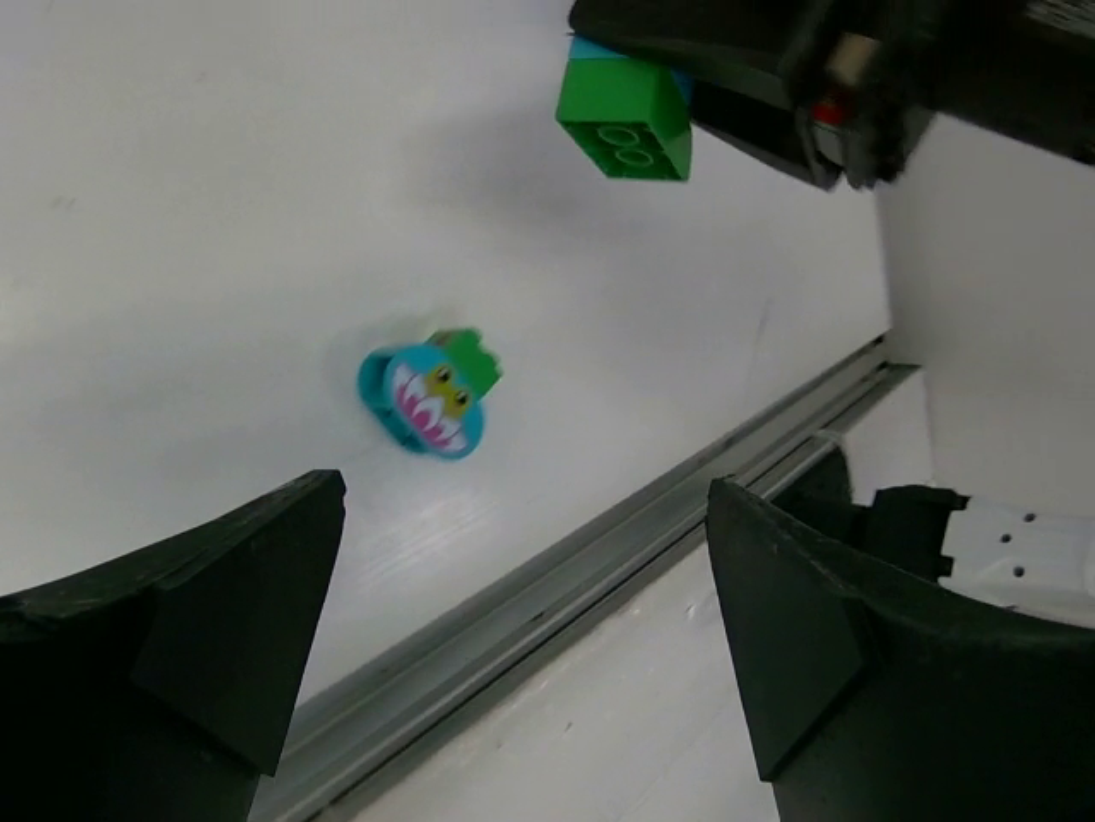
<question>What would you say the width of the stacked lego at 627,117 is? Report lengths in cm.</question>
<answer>4.4</answer>
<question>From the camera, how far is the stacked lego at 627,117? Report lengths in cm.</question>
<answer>19.7</answer>
